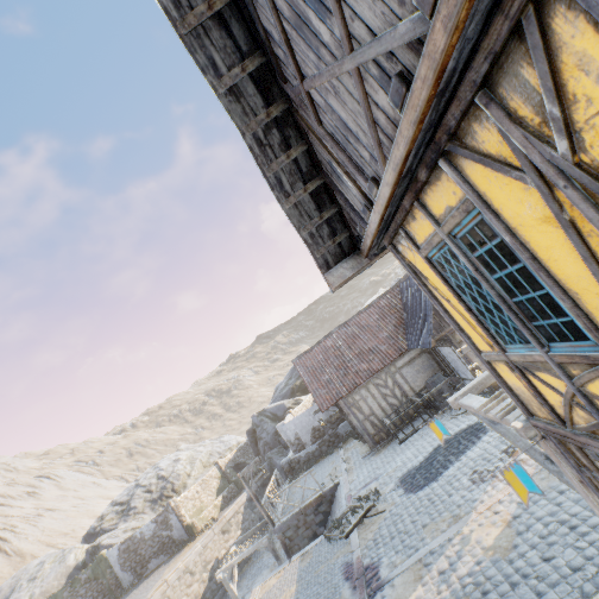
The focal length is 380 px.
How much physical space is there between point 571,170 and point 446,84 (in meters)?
0.77

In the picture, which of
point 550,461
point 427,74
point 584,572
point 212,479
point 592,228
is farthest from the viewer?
point 212,479

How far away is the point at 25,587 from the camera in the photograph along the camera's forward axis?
29720 millimetres

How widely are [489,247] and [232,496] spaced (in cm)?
3456

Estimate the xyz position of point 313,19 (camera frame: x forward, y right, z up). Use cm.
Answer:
(265, 9, 194)

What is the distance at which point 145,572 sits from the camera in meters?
27.7

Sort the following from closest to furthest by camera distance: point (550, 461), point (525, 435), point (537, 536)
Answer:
point (525, 435)
point (550, 461)
point (537, 536)

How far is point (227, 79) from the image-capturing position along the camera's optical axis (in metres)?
3.76

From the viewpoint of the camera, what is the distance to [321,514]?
59.5ft

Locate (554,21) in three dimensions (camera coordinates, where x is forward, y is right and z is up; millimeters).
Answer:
(1586, 1041, 1134)

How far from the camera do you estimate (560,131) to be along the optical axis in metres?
1.85

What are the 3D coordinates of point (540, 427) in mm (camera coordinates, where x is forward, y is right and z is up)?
(4512, 2817, -1499)

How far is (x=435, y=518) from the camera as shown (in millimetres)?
10107

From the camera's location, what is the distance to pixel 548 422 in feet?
14.0

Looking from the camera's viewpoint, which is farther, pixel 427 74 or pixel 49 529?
pixel 49 529

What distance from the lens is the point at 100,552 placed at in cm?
3014

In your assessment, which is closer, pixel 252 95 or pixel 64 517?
pixel 252 95

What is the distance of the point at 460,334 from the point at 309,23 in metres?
3.79

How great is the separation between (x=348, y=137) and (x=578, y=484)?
199 inches

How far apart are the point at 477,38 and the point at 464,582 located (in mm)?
9175

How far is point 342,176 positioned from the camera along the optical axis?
4197 mm

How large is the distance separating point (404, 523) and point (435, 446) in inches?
165
